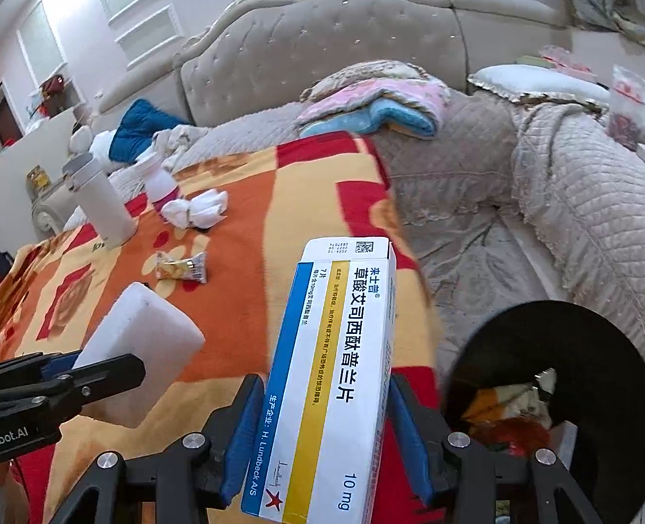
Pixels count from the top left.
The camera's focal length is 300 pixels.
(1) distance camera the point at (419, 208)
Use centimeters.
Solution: 104.2
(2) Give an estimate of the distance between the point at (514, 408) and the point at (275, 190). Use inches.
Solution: 15.1
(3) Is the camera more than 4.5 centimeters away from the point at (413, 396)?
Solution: yes
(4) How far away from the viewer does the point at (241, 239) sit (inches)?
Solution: 12.1
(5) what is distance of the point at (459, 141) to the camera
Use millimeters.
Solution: 877
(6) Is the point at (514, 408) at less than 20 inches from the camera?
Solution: yes
